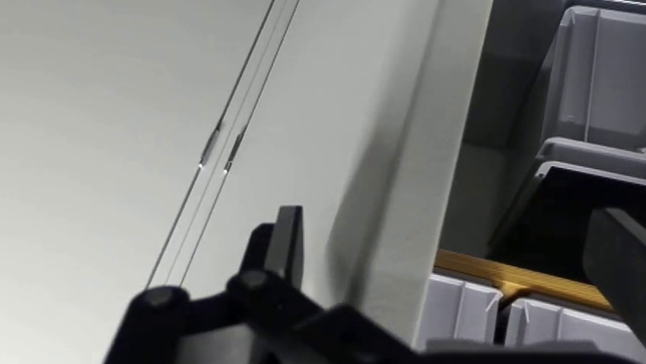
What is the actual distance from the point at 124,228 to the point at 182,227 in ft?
0.289

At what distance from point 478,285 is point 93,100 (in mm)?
659

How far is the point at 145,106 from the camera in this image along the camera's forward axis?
2.755ft

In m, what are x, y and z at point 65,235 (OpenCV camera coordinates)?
(-0.369, 0.077, 0.766)

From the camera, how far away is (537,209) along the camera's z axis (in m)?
0.896

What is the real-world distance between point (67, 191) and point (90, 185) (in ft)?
0.113

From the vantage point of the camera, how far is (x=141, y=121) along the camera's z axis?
830mm

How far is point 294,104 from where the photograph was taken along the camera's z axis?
2.613 feet

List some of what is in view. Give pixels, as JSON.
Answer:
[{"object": "open grey cabinet door", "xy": [424, 147]}]

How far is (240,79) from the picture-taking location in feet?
2.756

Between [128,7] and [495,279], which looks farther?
[128,7]

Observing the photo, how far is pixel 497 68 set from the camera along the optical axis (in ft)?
3.594

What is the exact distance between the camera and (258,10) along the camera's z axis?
89.5 cm

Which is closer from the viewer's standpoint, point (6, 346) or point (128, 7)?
point (6, 346)

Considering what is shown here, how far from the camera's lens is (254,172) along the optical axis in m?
0.764

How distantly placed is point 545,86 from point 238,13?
1.827 feet

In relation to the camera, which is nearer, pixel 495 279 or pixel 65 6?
pixel 495 279

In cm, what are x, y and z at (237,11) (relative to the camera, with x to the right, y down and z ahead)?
(-14.9, -29.8, 90.0)
